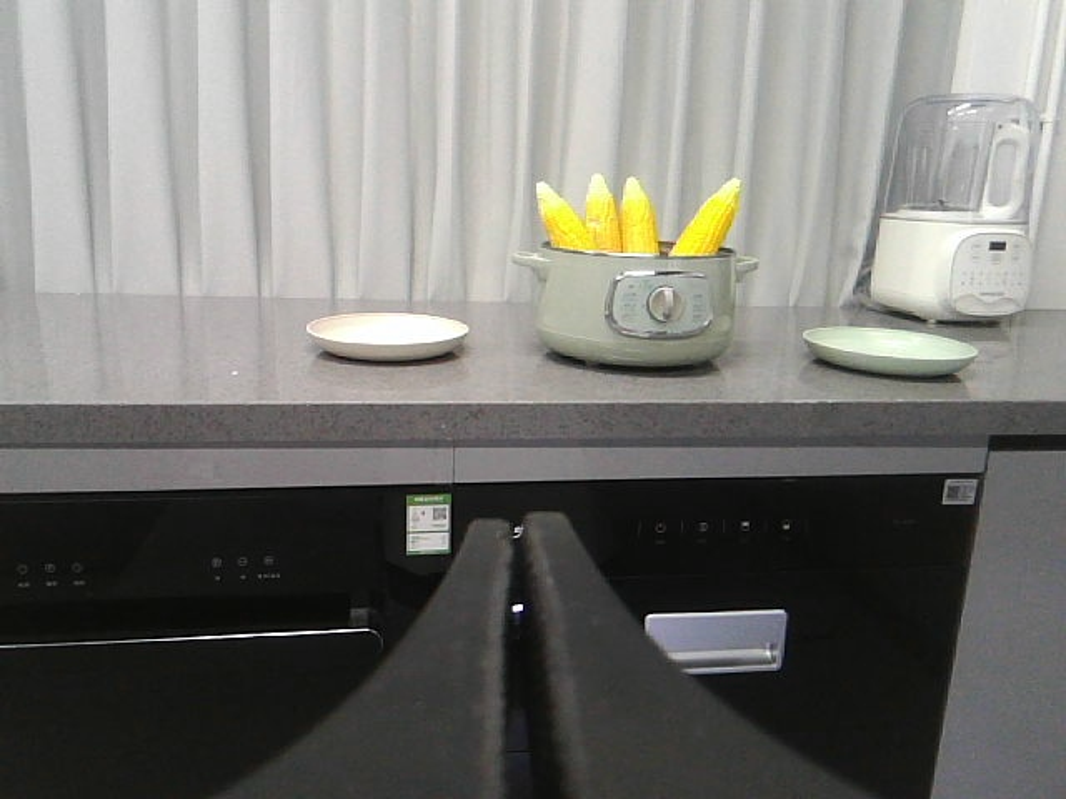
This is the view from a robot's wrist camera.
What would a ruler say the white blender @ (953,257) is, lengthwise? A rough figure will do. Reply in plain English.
374 millimeters, roughly.
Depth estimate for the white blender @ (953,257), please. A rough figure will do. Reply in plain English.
About 1306 millimeters.
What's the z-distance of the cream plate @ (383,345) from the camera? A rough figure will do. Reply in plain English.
Approximately 926 millimeters.
